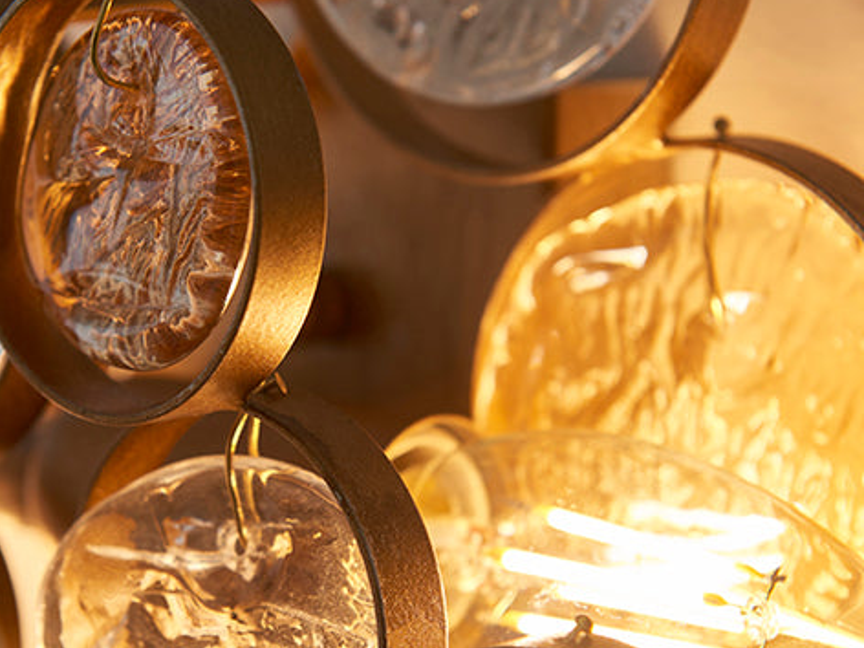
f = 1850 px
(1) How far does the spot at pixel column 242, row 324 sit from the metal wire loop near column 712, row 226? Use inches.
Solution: 4.9 inches.
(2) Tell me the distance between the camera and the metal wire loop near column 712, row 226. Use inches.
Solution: 15.0 inches.
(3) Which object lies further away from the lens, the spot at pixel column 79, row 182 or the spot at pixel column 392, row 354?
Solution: The spot at pixel column 392, row 354.
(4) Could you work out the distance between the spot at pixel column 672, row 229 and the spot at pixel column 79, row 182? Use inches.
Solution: 5.1 inches.
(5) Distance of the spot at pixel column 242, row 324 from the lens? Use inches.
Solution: 11.9 inches.
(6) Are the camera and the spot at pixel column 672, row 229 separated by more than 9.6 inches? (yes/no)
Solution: Yes.
